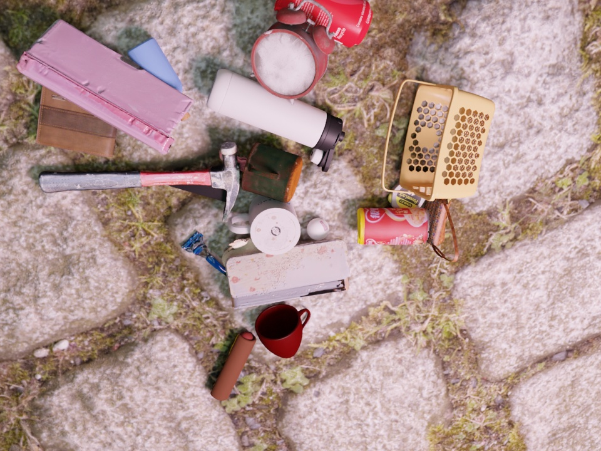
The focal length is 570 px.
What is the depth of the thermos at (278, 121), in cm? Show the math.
Opposite edges: (211, 88), (335, 146)
True span parallel to the image plane ~ 22.6 cm
Span in the image = sqrt((335 - 211)**2 + (146 - 88)**2) = 137 px
Depth = focal length * true span / span in the image = 570 * 22.6 / 137 = 94.0 cm
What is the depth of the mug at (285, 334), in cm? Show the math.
Opposite edges: (292, 305), (274, 354)
True span parallel to the image plane ~ 9.9 cm
Span in the image = sqrt((292 - 274)**2 + (354 - 305)**2) = 52 px
Depth = focal length * true span / span in the image = 570 * 9.9 / 52 = 108.5 cm
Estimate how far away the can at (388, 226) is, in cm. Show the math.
Opposite edges: (357, 225), (428, 225)
True span parallel to the image plane ~ 12.8 cm
Span in the image = 428 - 357 = 71 px
Depth = focal length * true span / span in the image = 570 * 12.8 / 71 = 102.8 cm
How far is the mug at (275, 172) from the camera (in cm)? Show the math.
Opposite edges: (245, 164), (298, 180)
True span parallel to the image plane ~ 9.2 cm
Span in the image = sqrt((298 - 245)**2 + (180 - 164)**2) = 55 px
Depth = focal length * true span / span in the image = 570 * 9.2 / 55 = 95.3 cm
